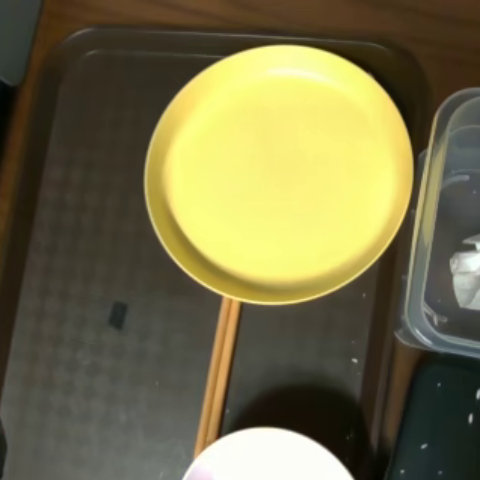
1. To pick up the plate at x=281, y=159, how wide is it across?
Roughly 188 millimeters
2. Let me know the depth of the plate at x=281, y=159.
Roughly 360 millimeters
